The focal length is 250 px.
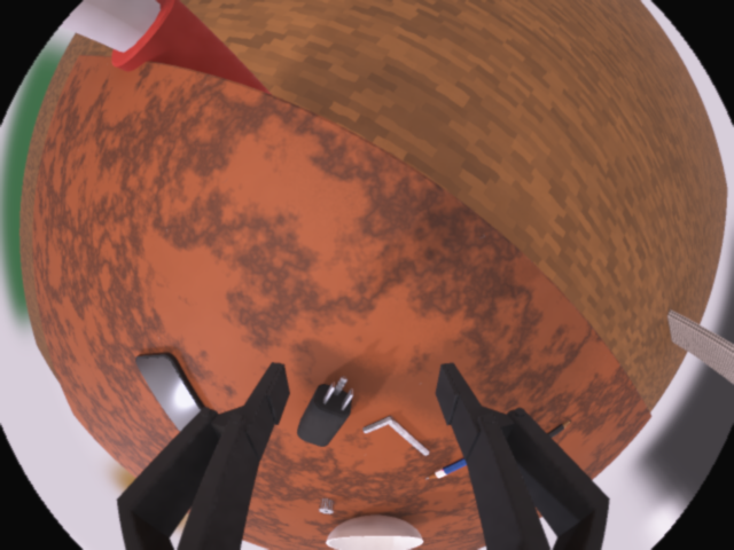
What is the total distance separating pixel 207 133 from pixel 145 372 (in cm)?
23.4

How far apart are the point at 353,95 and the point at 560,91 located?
0.94m

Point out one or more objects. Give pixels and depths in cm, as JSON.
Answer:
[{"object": "gear", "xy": [326, 505], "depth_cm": 20.9}, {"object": "phone", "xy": [170, 386], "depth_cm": 16.6}, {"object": "bowl", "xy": [372, 529], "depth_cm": 19.0}, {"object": "charger", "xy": [325, 414], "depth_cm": 14.0}, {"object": "hex key", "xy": [399, 429], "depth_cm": 17.2}]

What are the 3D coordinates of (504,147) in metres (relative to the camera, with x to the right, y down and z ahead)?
(0.507, -0.473, 0.726)

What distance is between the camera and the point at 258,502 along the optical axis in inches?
9.41

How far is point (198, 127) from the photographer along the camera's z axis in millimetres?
119

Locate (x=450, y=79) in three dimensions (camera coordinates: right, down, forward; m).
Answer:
(0.305, -0.716, 0.665)

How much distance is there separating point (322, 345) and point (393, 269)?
68 mm

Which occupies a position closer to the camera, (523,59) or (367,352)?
(367,352)

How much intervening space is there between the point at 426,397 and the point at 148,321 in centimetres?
24.8

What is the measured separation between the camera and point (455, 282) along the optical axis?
145 mm

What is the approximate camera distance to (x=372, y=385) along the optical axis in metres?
0.17

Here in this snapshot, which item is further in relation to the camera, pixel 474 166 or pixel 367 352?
pixel 474 166

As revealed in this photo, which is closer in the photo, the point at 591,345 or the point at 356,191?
the point at 356,191

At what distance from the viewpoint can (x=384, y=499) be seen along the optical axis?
218 millimetres

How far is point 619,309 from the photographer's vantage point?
2.929ft

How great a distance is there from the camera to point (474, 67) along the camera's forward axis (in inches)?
25.26

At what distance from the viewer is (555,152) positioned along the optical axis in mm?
715
